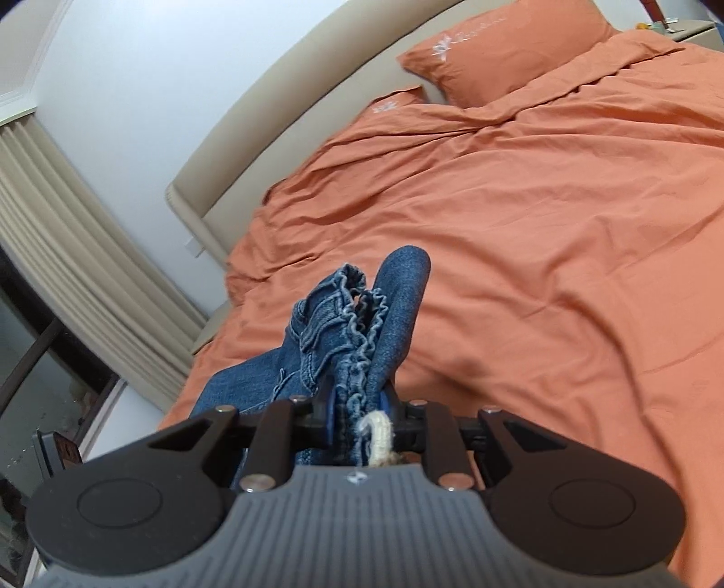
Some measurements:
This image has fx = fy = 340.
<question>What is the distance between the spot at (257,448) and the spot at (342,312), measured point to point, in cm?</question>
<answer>8.7 centimeters</answer>
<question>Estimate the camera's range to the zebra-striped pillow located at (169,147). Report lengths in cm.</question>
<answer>zebra-striped pillow not found</answer>
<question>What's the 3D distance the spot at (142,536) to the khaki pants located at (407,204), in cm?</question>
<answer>khaki pants not found</answer>
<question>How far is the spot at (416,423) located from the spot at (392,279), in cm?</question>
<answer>7.7 centimeters</answer>
